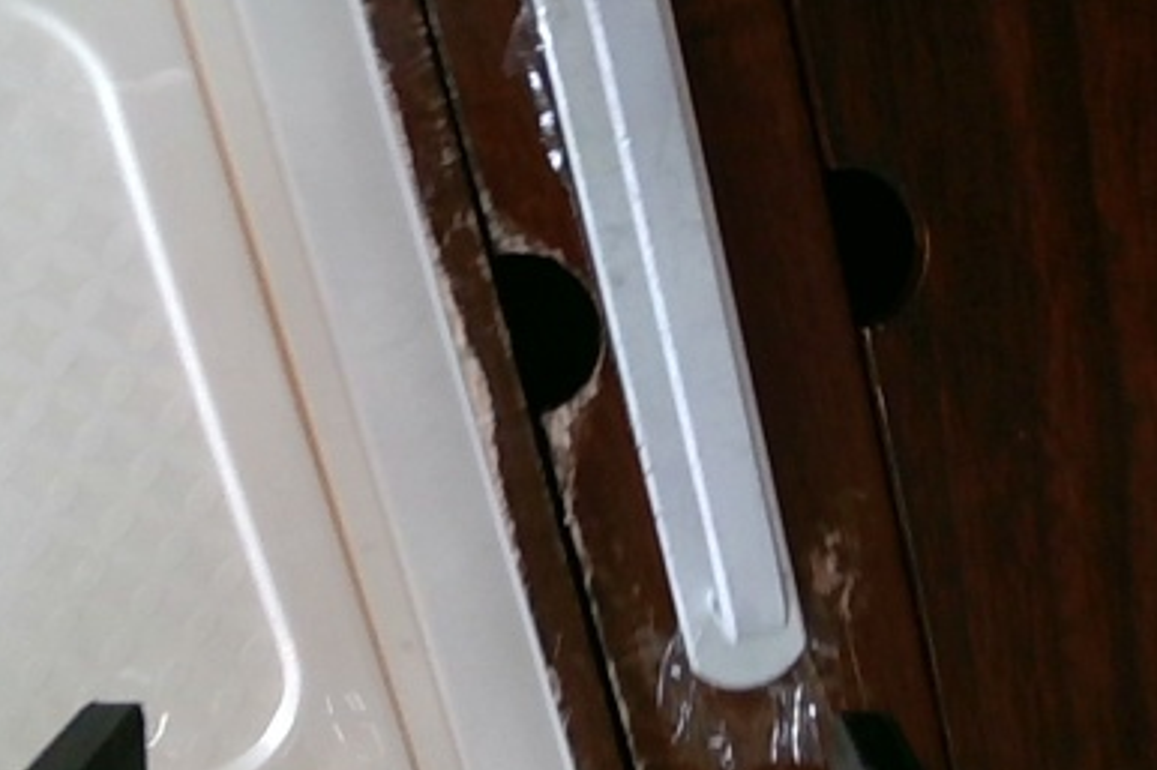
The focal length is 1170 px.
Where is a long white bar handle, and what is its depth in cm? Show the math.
Location: (648, 250)
Edges: (597, 269), (720, 243)
Span in pixels = sqrt((720 - 597)^2 + (269 - 243)^2) = 126 px
Real span: about 2.8 cm
Depth = focal length * real span / span in pixels = 1170 * 2.8 / 126 = 26.0 cm
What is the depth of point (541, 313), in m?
0.279
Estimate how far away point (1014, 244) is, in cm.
28.8
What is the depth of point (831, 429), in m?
0.291
